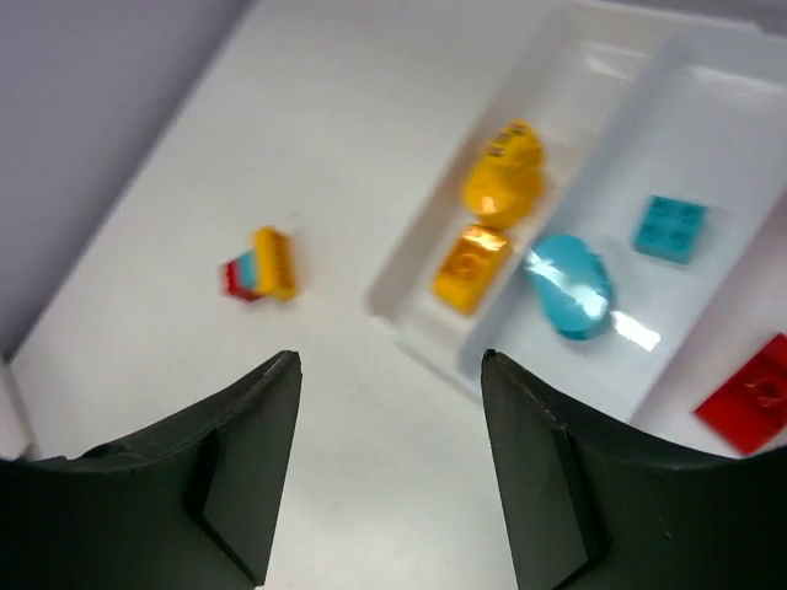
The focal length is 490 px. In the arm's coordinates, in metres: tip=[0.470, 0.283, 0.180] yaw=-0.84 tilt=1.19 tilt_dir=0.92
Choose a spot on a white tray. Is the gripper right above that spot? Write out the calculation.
White tray: at (697, 132)
Spot straight below the gripper: (522, 400)
Offset right in the picture ≈ 0.122 m
Offset up in the picture ≈ 0.157 m
Picture right, in the arm's axes = (cos(yaw), sin(yaw)) = (cos(-0.84), sin(-0.84)) = (0.667, -0.745)
Picture up, in the arm's axes = (-sin(yaw), cos(yaw)) = (0.745, 0.667)
Move = offset right × picture right + offset up × picture up = 0.122 × (0.667, -0.745) + 0.157 × (0.745, 0.667) = (0.198, 0.014) m
Goal = tip + move = (0.470, 0.283) + (0.198, 0.014) = (0.668, 0.297) m
Length of the move = √(0.198² + 0.014²) = 0.198 m
Lined up (within 0.02 m)? 0.198 ≥ 0.02, so no
